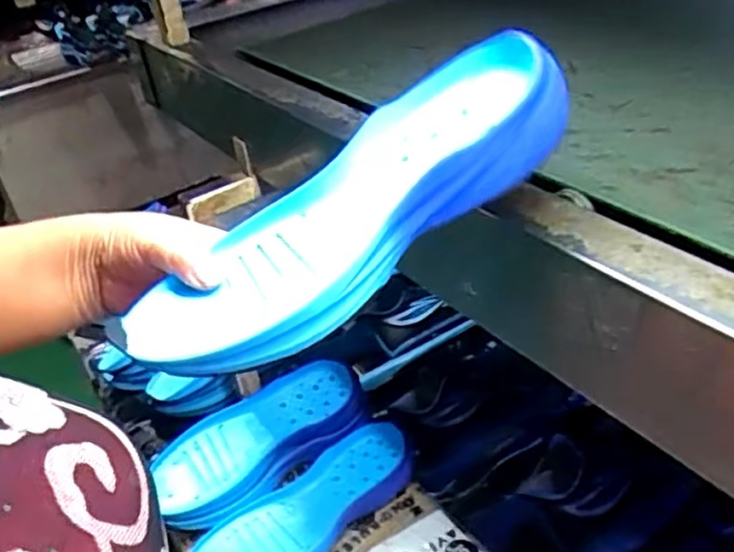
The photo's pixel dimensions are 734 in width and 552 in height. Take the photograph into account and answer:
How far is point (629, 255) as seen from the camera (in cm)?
34.8

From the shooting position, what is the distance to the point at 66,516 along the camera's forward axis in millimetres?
234

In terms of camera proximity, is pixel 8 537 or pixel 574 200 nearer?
pixel 8 537

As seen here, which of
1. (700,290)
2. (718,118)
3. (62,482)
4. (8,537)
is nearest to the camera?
(8,537)

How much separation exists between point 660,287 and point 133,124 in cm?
188.0

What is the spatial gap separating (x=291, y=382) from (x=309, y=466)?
10.0 centimetres

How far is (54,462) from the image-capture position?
0.243m

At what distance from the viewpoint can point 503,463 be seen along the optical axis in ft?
2.571

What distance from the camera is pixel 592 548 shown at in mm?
723

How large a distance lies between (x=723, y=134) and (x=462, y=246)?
0.640ft

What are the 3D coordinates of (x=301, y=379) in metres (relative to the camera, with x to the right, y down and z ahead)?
(-0.079, 0.124, 0.810)

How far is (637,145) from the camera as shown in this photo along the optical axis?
1.488ft

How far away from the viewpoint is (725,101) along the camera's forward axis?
482 millimetres

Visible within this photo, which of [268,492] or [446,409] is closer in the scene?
[268,492]

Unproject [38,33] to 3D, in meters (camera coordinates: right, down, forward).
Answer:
(-1.030, -0.760, 2.099)

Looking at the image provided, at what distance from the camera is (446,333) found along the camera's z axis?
103.8 centimetres

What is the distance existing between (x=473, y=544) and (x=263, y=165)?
441mm

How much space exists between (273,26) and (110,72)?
1141mm

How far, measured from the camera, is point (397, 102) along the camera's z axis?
37.2 centimetres

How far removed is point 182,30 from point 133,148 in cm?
135.3

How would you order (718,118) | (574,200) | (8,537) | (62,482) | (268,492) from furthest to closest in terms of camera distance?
(268,492) → (718,118) → (574,200) → (62,482) → (8,537)

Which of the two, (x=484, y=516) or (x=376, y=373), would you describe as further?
(x=376, y=373)

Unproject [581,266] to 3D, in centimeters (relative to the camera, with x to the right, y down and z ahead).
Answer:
(11.2, -0.5, 35.1)
